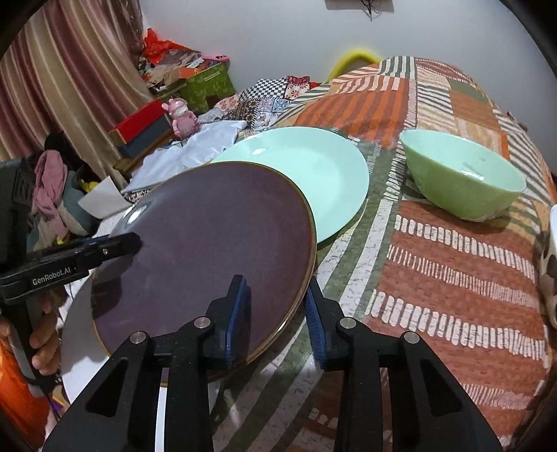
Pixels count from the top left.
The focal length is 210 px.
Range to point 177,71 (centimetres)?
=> Maybe 100.1 centimetres.
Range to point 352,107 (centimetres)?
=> Maybe 28.3 centimetres.
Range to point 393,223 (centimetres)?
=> Maybe 14.5 centimetres.
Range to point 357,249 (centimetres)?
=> Maybe 14.2 centimetres.
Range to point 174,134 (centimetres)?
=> Maybe 89.9 centimetres.
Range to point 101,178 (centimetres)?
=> Maybe 110.2 centimetres.
